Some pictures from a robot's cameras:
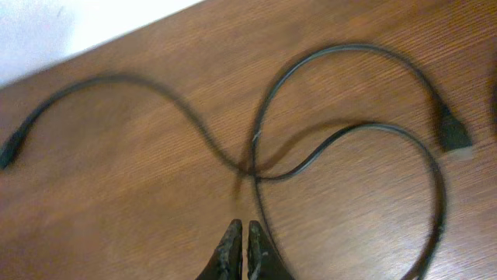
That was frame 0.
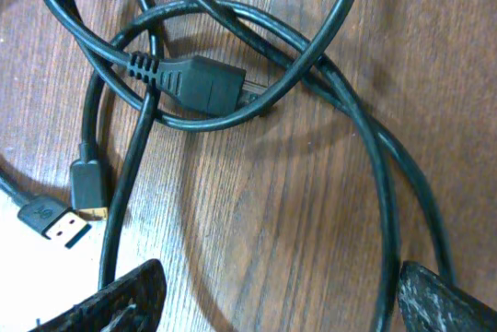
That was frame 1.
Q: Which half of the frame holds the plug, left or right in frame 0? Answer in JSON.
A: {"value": "right"}
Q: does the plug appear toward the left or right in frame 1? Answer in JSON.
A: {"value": "left"}
